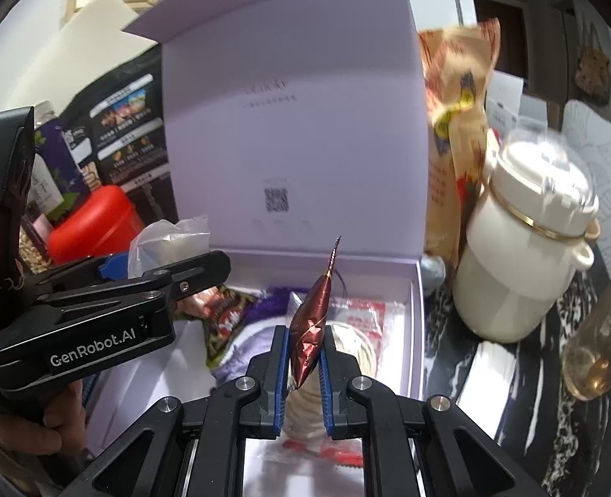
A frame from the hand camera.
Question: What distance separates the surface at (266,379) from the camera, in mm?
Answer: 75 mm

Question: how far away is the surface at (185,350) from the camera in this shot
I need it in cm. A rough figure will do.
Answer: 22 cm

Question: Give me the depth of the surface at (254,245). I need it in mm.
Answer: 220 mm

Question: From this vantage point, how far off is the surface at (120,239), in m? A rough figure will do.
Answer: 0.18 m

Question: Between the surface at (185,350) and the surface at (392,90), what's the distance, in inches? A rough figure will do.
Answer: 11 in

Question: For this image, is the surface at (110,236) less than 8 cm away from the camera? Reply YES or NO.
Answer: NO

